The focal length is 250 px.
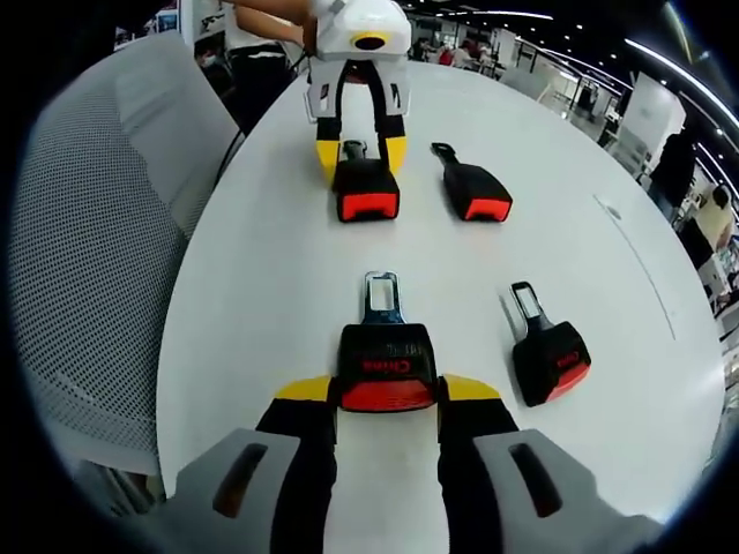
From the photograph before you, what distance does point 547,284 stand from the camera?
0.592 feet

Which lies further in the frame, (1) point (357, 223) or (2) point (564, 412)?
(1) point (357, 223)

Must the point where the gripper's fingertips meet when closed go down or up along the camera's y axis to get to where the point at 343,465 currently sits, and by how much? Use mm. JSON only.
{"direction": "down", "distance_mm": 39}

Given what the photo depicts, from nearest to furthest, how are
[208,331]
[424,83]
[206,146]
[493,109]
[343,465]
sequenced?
1. [343,465]
2. [208,331]
3. [206,146]
4. [493,109]
5. [424,83]

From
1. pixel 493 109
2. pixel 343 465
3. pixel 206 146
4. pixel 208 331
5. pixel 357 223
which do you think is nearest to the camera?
pixel 343 465

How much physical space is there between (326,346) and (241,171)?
9.70 inches

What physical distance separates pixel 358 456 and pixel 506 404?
9.4cm

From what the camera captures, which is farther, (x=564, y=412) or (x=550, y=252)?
(x=550, y=252)

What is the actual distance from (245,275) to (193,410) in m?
0.106

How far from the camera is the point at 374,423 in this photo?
11.6 cm

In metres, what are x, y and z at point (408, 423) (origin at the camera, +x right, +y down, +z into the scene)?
(0.017, 0.081, 0.117)

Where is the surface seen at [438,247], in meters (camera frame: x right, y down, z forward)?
(0.049, -0.023, 0.193)

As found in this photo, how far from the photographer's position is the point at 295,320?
0.487 ft

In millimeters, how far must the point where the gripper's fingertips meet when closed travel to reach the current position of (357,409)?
24

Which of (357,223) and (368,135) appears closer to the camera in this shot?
(357,223)

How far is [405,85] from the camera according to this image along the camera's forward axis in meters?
0.184

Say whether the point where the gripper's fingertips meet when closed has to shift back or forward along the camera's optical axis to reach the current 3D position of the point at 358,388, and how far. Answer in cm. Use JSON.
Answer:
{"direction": "back", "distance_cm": 2.0}

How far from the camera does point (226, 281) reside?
16.1 centimetres

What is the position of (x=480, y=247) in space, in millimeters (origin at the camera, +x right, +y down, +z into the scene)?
(90, -24, 198)

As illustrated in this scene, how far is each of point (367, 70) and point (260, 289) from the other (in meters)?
0.222

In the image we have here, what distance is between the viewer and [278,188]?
0.229m

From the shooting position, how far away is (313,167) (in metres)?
0.255

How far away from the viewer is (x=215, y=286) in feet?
0.515

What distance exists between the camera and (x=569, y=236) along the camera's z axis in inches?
8.87

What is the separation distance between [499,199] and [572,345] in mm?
141

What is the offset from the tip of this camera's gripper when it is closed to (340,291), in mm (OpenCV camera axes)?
(-29, -51, 38)

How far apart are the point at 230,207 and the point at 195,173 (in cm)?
12.8
